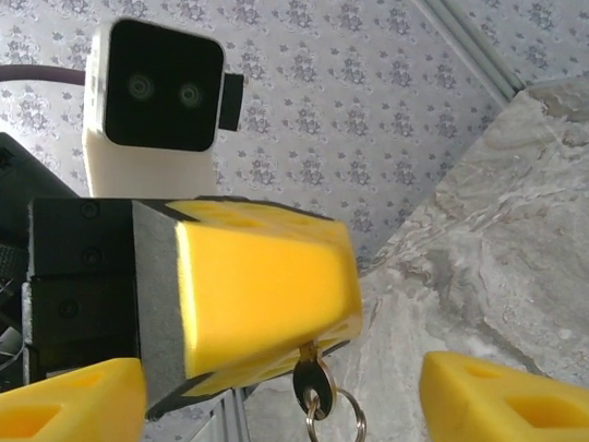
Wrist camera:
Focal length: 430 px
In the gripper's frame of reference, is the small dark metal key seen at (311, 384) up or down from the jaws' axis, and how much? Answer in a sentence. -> In the wrist view, the vertical jog that puts the tool tip in line with the small dark metal key seen at (311, 384) is 0.5 centimeters down.
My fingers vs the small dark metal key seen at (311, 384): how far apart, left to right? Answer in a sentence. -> Measured left/right from the fingertips, the small dark metal key seen at (311, 384) sits 0.7 centimeters to the right.
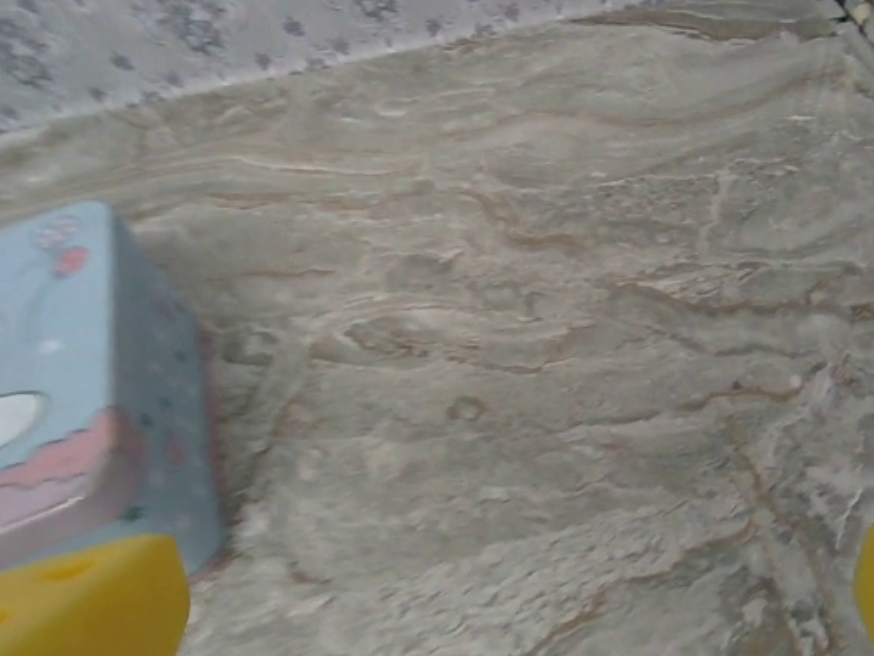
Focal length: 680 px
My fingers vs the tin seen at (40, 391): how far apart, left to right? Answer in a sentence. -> Measured left/right from the fingertips, the tin seen at (40, 391) sits 14.1 centimeters to the left.
